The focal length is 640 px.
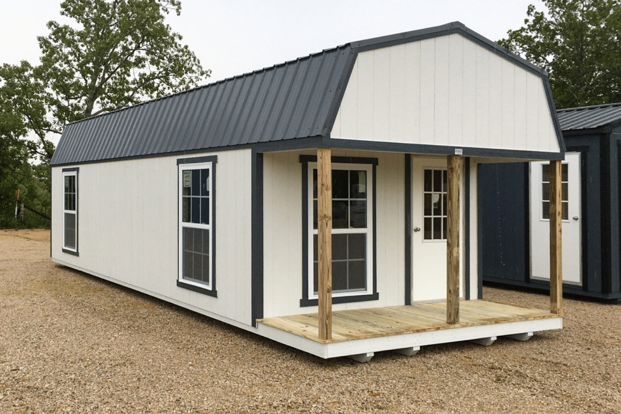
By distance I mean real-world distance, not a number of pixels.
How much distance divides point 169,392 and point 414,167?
3969 millimetres

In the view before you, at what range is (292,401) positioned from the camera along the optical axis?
15.2 ft

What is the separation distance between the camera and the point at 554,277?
22.6 feet

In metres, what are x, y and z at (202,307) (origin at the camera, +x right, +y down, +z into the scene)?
(-1.26, 1.18, 7.49)

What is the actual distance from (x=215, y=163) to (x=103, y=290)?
3.87m

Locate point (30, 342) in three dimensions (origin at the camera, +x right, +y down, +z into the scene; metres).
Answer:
(-2.82, 1.37, 6.45)

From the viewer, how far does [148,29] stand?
24.7 m

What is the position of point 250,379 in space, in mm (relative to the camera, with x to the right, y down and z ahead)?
(-484, 1392, 5184)

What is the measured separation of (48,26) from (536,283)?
20913mm

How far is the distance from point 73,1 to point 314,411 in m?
23.4

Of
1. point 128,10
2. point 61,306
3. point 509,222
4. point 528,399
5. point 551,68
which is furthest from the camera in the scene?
point 551,68

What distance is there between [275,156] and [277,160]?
0.16ft

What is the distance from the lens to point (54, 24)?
78.4 ft

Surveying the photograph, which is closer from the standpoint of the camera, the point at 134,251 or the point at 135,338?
the point at 135,338

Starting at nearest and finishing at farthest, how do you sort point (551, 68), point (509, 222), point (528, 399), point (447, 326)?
point (528, 399) < point (447, 326) < point (509, 222) < point (551, 68)

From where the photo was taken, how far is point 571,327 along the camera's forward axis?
7.32 meters

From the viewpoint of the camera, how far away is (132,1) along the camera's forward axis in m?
24.3

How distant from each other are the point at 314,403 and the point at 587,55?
28.6m

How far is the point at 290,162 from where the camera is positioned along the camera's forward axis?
21.8ft

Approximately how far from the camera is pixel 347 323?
20.2ft

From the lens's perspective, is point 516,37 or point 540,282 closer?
point 540,282

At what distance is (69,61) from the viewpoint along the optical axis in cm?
2380

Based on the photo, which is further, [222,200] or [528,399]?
[222,200]
